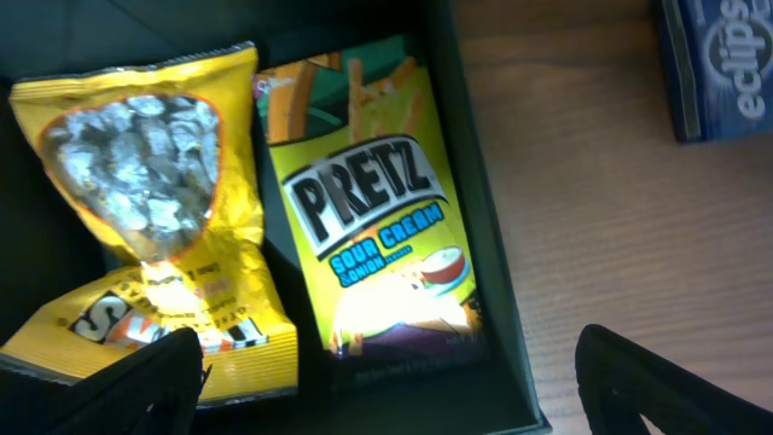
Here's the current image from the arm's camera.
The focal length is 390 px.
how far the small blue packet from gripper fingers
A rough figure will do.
20 cm.
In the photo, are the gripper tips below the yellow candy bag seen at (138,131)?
Yes.
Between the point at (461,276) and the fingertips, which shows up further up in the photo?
The point at (461,276).
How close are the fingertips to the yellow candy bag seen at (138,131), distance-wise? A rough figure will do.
15 cm.
